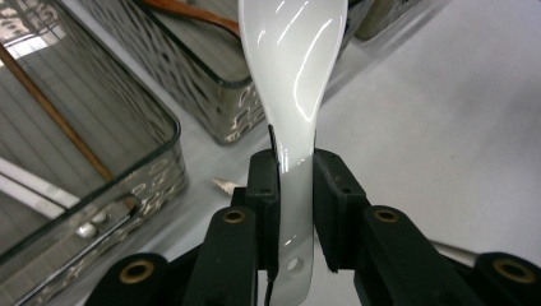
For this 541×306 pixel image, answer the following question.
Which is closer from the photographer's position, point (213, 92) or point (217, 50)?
point (213, 92)

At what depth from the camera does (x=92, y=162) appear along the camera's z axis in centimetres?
17.6

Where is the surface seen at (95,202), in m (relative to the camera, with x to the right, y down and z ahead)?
(-0.067, 0.019, 0.106)

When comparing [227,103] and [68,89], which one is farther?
[68,89]

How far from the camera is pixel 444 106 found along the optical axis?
0.260 meters

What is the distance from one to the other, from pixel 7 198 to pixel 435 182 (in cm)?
29.8

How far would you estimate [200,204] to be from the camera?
185mm

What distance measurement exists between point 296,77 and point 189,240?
5.13 inches

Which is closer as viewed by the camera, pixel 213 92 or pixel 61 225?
pixel 61 225

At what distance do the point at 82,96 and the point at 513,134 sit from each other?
37.3 cm

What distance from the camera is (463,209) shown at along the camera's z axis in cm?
21.9

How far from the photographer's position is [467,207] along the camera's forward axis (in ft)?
0.723

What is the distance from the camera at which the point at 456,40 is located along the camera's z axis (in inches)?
11.87

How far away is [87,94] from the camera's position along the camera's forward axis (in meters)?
0.199

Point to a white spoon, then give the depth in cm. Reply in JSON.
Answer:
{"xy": [290, 77], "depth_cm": 9.1}

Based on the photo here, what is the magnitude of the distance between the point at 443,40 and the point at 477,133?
0.371 ft

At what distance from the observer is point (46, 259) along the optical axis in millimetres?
111

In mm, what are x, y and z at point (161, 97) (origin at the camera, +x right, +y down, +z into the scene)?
(-83, -42, 210)
